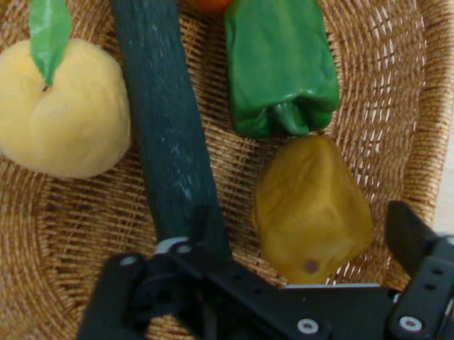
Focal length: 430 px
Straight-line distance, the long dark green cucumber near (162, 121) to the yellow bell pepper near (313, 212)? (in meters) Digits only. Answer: 0.091
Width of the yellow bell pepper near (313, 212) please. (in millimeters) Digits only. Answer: 62
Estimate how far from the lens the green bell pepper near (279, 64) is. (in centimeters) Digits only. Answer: 24.1
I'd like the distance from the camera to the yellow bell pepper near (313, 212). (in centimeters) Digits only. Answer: 21.3
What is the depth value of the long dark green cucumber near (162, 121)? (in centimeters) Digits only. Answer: 22.7
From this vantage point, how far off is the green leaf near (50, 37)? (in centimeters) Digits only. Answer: 22.2
